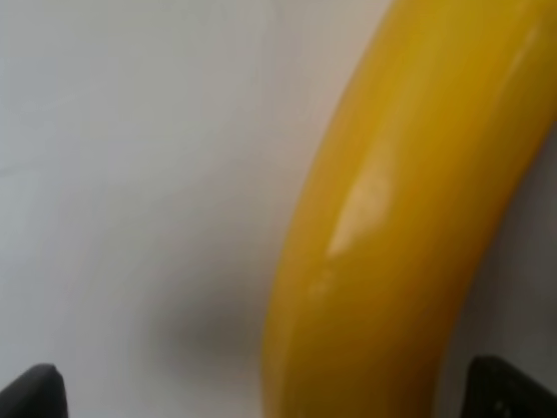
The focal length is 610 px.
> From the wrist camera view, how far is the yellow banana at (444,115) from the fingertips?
64mm
